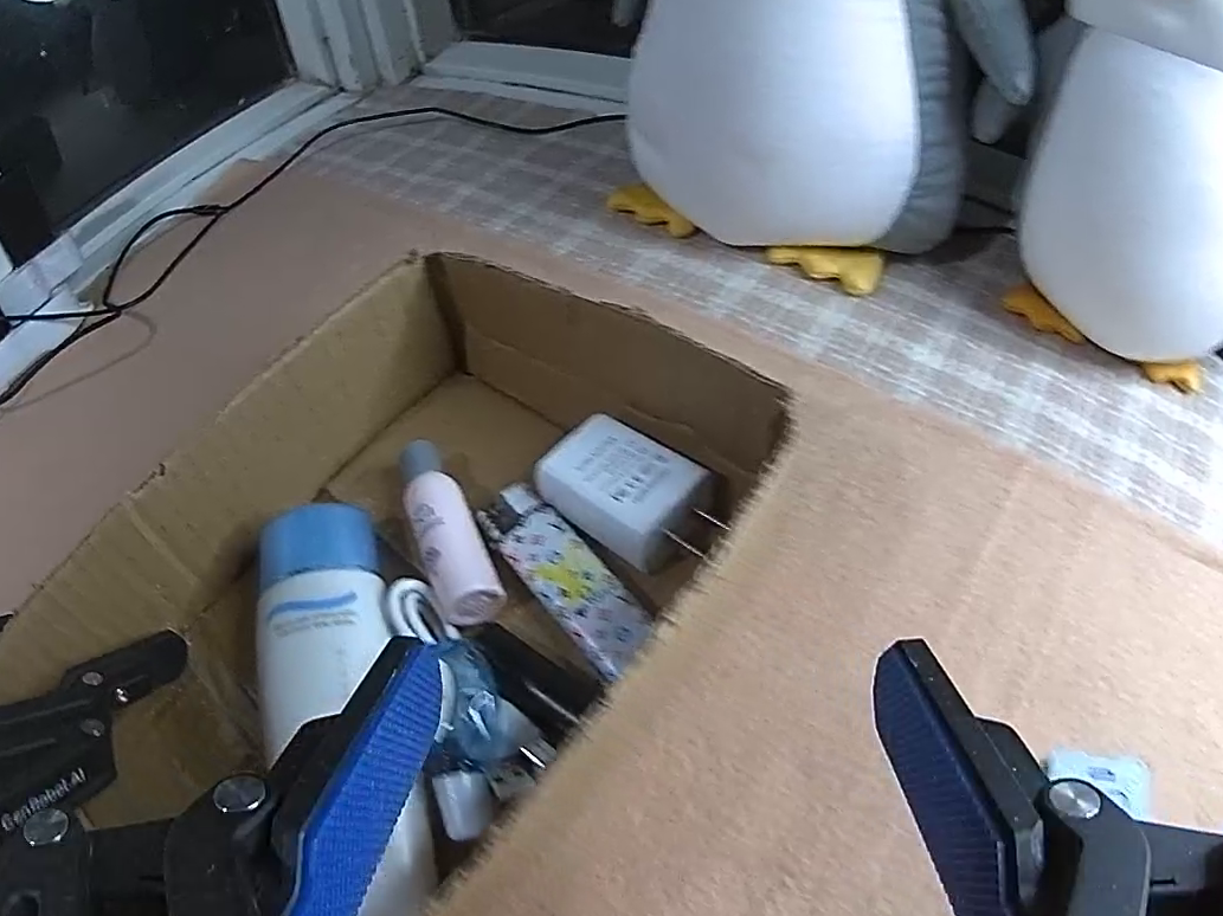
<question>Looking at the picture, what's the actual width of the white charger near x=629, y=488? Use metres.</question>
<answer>About 0.038 m.</answer>
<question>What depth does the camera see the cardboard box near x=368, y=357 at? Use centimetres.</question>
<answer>It's roughly 26.6 cm from the lens.</answer>
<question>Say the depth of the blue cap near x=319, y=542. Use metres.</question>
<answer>Looks like 0.221 m.</answer>
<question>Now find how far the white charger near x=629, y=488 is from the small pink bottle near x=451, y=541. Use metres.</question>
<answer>0.059 m</answer>
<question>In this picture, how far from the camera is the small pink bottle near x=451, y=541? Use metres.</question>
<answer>Close to 0.225 m.</answer>
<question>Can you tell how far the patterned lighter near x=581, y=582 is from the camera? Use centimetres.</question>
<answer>22.2 cm, roughly.</answer>
